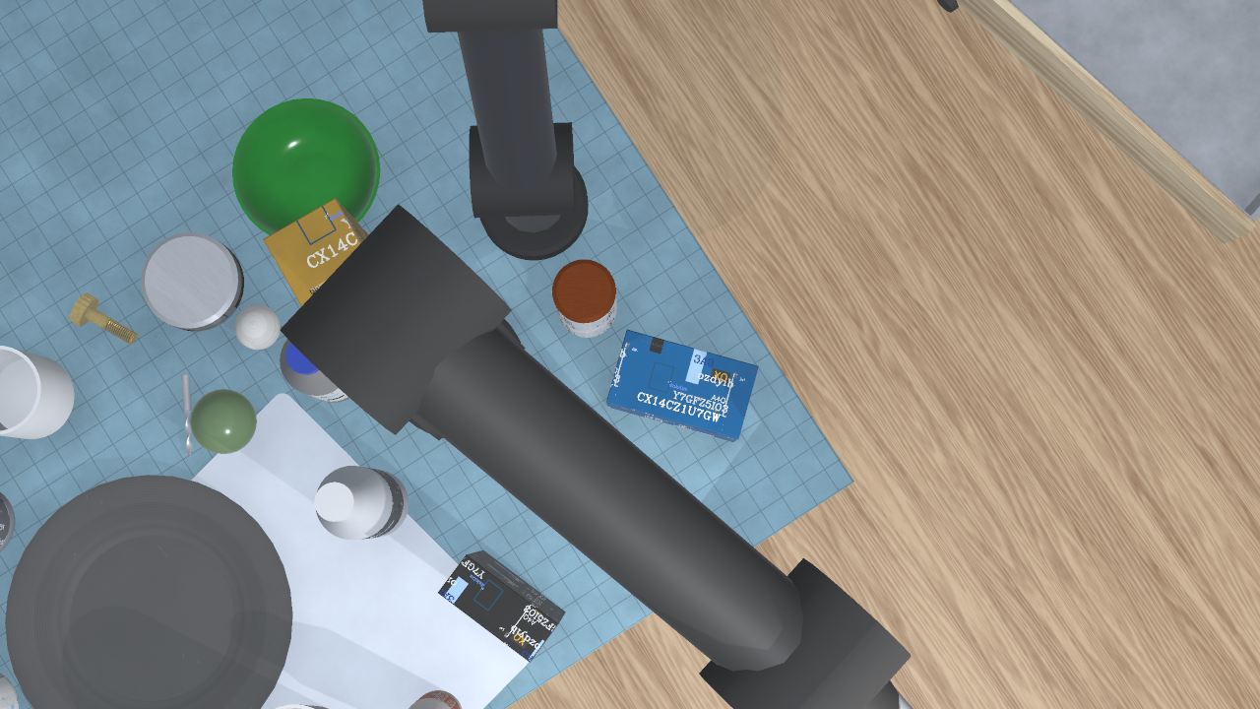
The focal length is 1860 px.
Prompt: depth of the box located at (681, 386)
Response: Close to 1.58 m.

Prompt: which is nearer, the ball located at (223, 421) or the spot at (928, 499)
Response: Closer: the ball located at (223, 421)

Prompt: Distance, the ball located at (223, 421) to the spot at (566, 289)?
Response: Looks like 0.32 m.

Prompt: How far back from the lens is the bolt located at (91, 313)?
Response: About 1.64 m.

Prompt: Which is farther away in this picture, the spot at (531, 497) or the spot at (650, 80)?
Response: The spot at (650, 80).

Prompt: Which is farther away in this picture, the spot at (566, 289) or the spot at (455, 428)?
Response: The spot at (566, 289) is deeper.

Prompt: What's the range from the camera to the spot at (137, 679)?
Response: 1.63 m, roughly.

